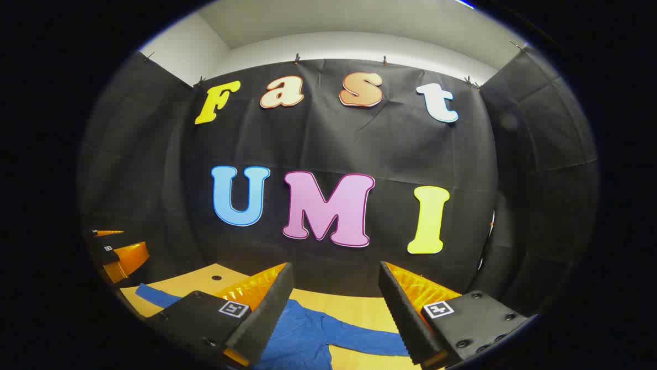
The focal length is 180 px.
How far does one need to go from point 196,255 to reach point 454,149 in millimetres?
1489

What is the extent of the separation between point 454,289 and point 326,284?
0.651 meters

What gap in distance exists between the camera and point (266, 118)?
0.771 meters

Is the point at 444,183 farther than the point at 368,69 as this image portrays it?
No

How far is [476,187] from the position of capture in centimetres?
60.5

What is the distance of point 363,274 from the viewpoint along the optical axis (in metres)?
0.645

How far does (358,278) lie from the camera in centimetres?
64.9

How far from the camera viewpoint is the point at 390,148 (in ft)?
2.236

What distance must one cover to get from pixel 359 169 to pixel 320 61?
0.776m

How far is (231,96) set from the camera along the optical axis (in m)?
0.810

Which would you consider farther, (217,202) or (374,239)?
(217,202)

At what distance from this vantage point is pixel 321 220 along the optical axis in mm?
679

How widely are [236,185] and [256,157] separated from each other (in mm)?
177

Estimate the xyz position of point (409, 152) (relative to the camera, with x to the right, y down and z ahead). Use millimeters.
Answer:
(336, -155, 668)

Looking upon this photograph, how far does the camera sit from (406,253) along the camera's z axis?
2.036 ft

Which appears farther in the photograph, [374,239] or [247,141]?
[247,141]

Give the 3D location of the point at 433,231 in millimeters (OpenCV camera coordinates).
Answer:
(434, 214, 614)

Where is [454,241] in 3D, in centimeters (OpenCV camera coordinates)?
(55.6, 27.6, 59.4)

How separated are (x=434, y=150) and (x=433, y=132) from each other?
10.2cm

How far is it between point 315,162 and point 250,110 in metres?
0.501

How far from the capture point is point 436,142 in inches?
25.88
